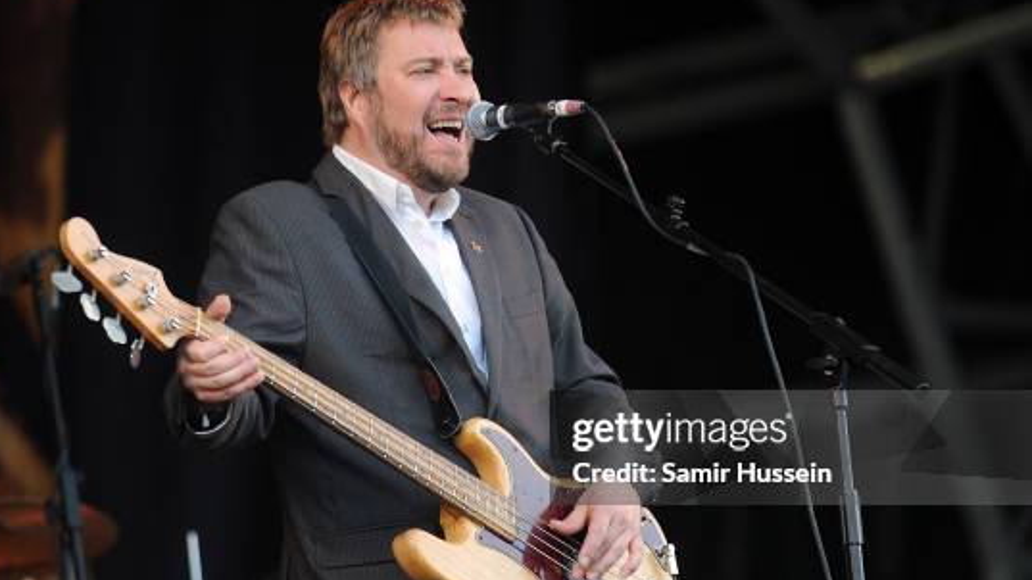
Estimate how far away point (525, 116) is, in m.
7.094
